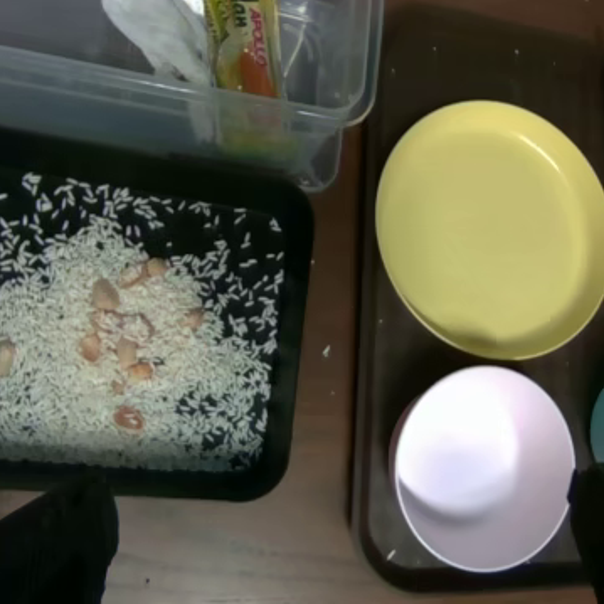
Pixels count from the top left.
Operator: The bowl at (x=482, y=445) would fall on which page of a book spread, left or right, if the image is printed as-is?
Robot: right
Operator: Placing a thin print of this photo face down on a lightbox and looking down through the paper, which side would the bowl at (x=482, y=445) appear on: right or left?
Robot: left
